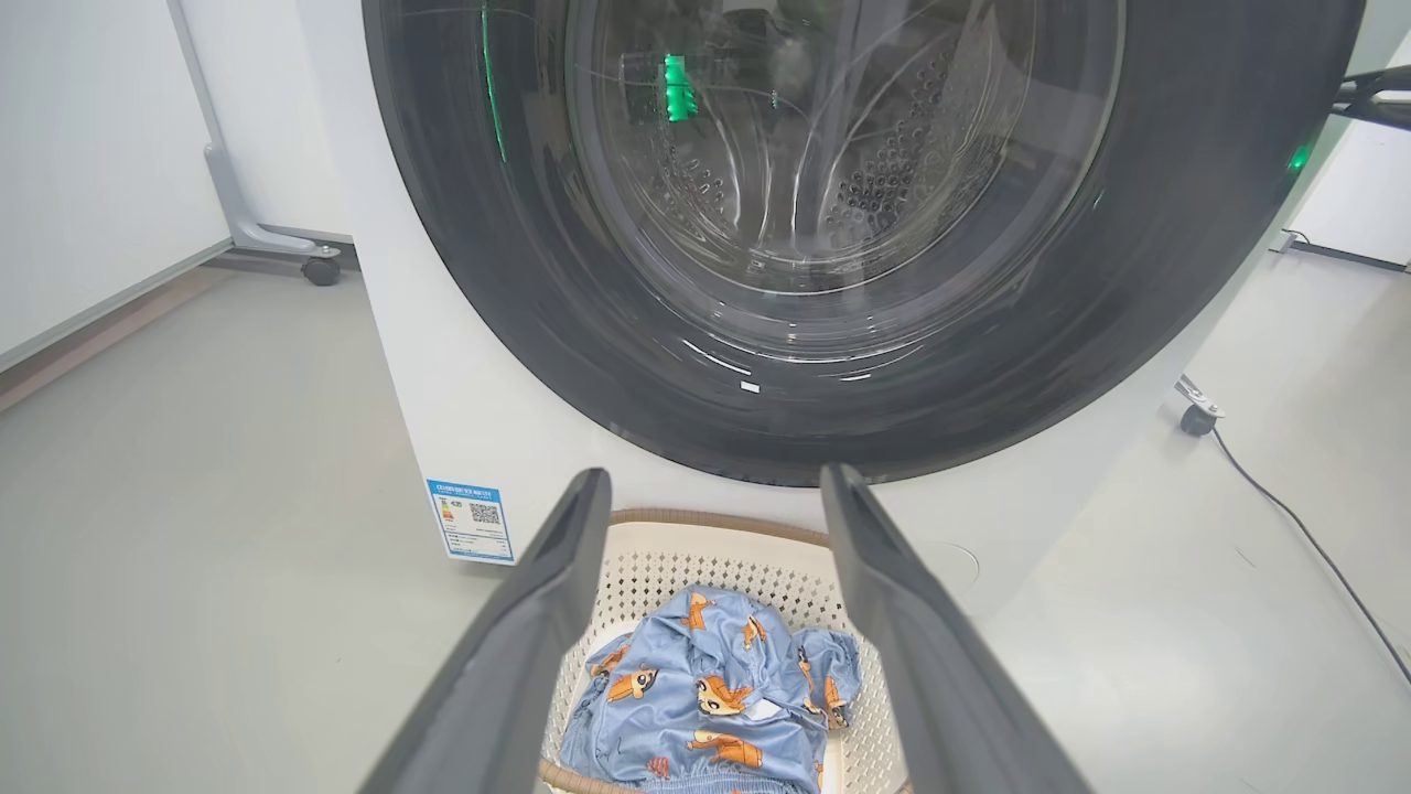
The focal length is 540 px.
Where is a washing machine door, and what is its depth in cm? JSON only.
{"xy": [529, 275], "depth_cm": 34.1}
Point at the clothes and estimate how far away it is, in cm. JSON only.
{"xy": [718, 707], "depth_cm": 39.1}
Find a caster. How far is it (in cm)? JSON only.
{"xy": [1196, 416], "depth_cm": 98.3}
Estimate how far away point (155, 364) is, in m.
0.79
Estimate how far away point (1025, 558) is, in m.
0.51
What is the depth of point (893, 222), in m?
0.38
